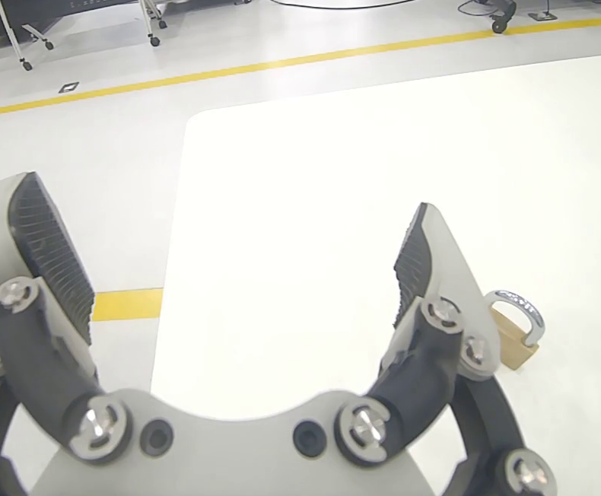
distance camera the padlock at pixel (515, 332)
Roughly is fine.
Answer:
27 centimeters
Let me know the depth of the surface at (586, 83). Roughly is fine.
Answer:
48 centimeters
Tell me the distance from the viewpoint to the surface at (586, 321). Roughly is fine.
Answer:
31 centimeters
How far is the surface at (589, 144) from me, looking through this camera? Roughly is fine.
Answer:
41 centimeters
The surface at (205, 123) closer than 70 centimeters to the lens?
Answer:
yes
